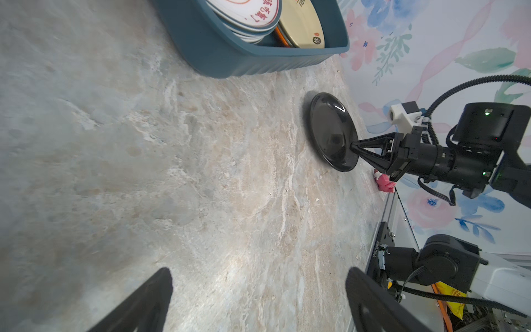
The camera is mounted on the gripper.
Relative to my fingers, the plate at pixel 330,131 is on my right.
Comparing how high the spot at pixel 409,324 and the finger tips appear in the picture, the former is lower.
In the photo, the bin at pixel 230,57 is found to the left of the gripper.
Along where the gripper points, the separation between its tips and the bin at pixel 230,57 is 128 millimetres.
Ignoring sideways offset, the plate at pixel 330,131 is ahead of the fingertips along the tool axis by 310 millimetres.
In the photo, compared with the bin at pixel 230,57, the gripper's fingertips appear lower.
